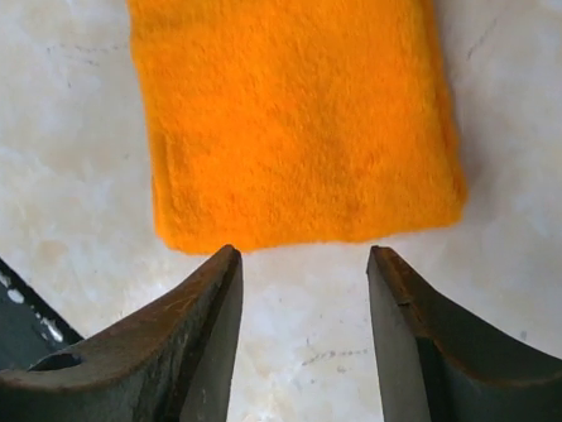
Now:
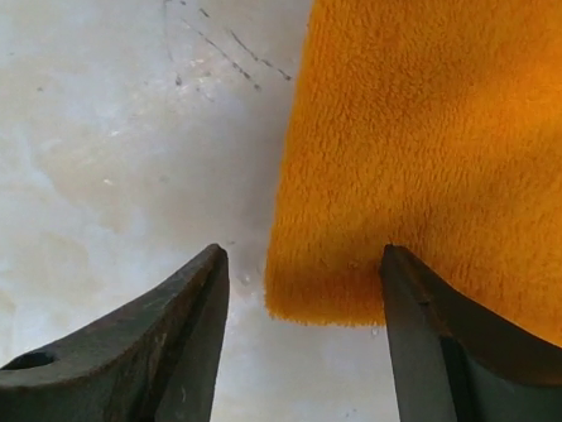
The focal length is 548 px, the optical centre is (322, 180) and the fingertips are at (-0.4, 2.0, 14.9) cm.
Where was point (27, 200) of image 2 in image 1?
[47, 184]
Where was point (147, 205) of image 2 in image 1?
[90, 156]
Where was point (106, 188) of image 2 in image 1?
[69, 157]
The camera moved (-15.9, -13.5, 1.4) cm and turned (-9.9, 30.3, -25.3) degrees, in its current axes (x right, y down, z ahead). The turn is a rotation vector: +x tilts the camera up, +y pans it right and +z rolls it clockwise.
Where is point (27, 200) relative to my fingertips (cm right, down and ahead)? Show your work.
Same point in image 1: (47, 184)
Lens distortion: small
Without the rotation = (47, 184) rotated by (9.9, -30.3, 25.3) degrees = (-458, -234)
Disparity in x = -458 - 27 = -485 px
Pixels from centre = -458 - 322 = -780 px
Depth = (focal length × move right - pixels from centre × move ahead) / disparity = (548 × (-15.9) - (-780) × 1.4) / (-485) = (-8713.2 - (-1092)) / (-485) = -7621.2 / (-485) = 15.7 cm
Right of the camera = (x - centre x) × depth / focal length = (27 - 322) × 15.7 / 548 = -8.5 cm
Down from the camera = (y - centre y) × depth / focal length = (200 - 180) × 15.7 / 548 = 0.6 cm
Offset = (right, down, depth) - fingertips = (-8.5, 0.6, 15.7) - (-0.4, 2.0, 14.9) = (-8.1, -1.4, 0.8) cm
If I closed now, would that point be between the fingertips? no
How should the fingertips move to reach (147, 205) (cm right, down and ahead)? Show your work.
Same point in image 1: (90, 156)
Lens distortion: small
Without the rotation = (90, 156) rotated by (9.9, -30.3, 25.3) degrees = (-337, -223)
Disparity in x = -337 - 147 = -484 px
Pixels from centre = -337 - 322 = -659 px
Depth = (focal length × move right - pixels from centre × move ahead) / disparity = (548 × (-15.9) - (-659) × 1.4) / (-484) = (-8713.2 - (-922.6)) / (-484) = -7790.6 / (-484) = 16.1 cm
Right of the camera = (x - centre x) × depth / focal length = (147 - 322) × 16.1 / 548 = -5.1 cm
Down from the camera = (y - centre y) × depth / focal length = (205 - 180) × 16.1 / 548 = 0.7 cm
Offset = (right, down, depth) - fingertips = (-5.1, 0.7, 16.1) - (-0.4, 2.0, 14.9) = (-4.7, -1.3, 1.2) cm
If I closed now, would that point be between the fingertips? no
